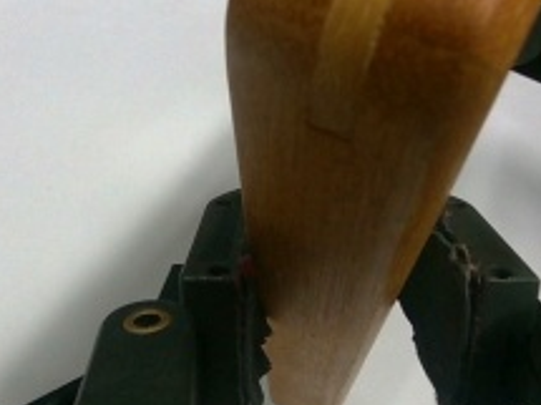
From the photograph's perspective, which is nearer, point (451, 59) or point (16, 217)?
point (451, 59)

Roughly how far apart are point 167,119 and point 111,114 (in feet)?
0.098

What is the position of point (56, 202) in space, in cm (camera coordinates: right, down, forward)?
(-9.8, 0.0, 25.3)

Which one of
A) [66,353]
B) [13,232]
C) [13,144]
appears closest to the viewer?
[66,353]

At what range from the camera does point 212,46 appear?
378mm

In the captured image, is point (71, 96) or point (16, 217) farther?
point (71, 96)

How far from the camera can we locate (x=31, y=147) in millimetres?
274

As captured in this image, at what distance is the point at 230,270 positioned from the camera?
78 mm

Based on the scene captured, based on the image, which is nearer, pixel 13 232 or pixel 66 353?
pixel 66 353

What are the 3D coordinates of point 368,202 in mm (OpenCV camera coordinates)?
(11, 0, 61)

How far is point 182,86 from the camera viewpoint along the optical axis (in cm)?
33.8

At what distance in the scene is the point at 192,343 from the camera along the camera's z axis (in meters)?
0.067

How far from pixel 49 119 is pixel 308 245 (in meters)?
0.254

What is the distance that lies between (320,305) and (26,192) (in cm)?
20.5

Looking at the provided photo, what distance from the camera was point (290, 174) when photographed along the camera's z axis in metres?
0.065

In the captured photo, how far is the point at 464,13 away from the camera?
4.4cm

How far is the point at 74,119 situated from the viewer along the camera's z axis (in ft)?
0.970

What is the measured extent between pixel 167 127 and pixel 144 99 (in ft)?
0.090

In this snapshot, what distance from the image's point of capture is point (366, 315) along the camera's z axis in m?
0.088

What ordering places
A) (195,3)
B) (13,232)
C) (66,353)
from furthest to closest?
(195,3) > (13,232) > (66,353)

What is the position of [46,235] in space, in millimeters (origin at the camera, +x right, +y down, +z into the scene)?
(-97, 14, 239)

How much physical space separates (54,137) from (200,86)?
9.6 cm
